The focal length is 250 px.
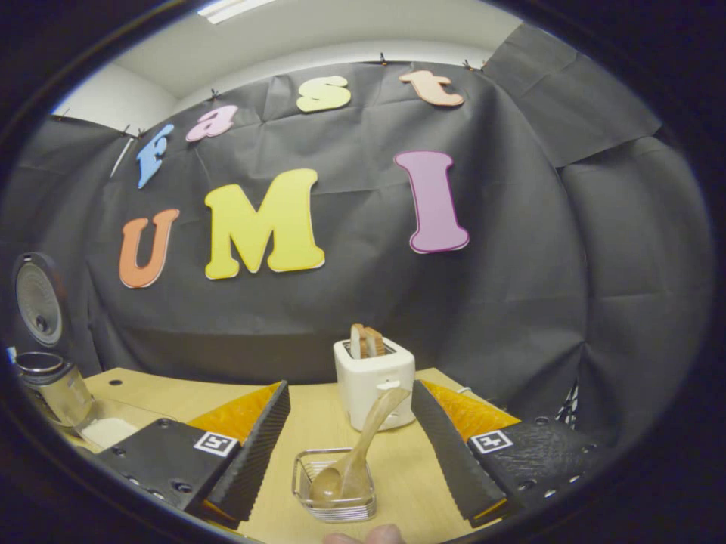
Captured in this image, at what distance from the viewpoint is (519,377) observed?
522 millimetres

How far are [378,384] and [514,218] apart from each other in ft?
1.94

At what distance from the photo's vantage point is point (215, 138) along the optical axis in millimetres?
686

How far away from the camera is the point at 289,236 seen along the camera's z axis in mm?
609

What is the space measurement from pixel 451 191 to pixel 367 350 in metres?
0.49

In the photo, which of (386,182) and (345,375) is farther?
(386,182)

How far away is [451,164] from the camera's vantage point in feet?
1.98

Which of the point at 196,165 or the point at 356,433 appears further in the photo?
the point at 196,165

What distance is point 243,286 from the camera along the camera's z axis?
1.972 feet

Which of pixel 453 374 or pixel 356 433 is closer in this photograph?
pixel 356 433

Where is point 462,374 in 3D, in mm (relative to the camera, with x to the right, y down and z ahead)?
(285, 315, 603)

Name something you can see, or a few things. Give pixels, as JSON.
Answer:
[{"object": "smooth wooden spoon", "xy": [353, 462]}, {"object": "clear chopstick holder", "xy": [336, 513]}]

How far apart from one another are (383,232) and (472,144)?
1.410 feet

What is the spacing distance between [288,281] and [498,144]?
766mm

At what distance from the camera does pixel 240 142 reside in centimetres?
67.7

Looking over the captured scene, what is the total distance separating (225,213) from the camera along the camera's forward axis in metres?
0.63

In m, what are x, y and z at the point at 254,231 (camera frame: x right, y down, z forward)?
(-0.287, -0.129, 0.617)

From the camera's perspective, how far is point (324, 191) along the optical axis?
0.62 metres
